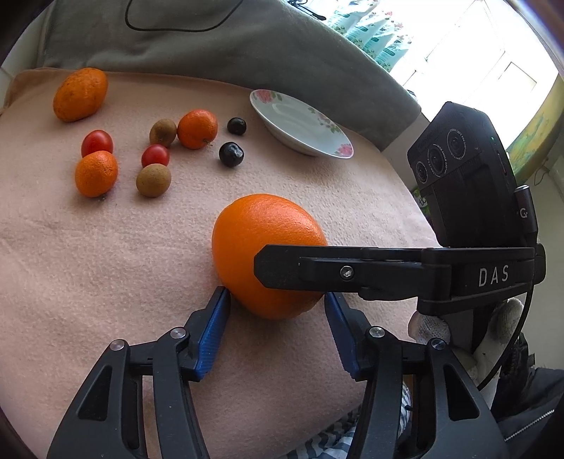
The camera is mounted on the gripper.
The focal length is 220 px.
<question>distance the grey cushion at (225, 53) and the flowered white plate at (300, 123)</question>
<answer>173 millimeters.</answer>
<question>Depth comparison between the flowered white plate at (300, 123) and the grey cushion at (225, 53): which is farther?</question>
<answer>The flowered white plate.</answer>
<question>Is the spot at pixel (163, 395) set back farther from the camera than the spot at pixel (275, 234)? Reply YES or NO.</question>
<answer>NO.</answer>
